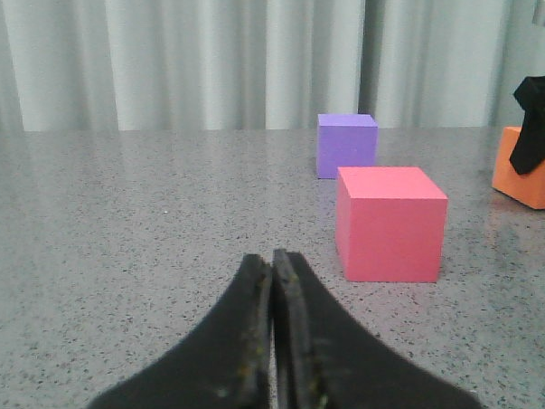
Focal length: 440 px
### What depth would a depth sensor at the camera report for the spot at pixel [220, 236]?
A) 35.9 centimeters
B) 17.8 centimeters
A

### Distance, the spot at pixel [163, 22] to the spot at pixel [294, 179]?
A) 10.2 centimeters
B) 15.6 centimeters
C) 23.7 centimeters
D) 36.0 centimeters
D

### Which is the more faraway one, the spot at pixel [163, 22] or the spot at pixel [294, 179]?
A) the spot at pixel [163, 22]
B) the spot at pixel [294, 179]
A

### Let me know the depth of the spot at pixel [477, 56].
A) 67.4 centimeters
B) 133.1 centimeters
A

### distance the spot at pixel [348, 344] and the spot at pixel [220, 236]
A) 56.9 centimeters
B) 7.6 centimeters
C) 29.0 centimeters
D) 14.8 centimeters
C

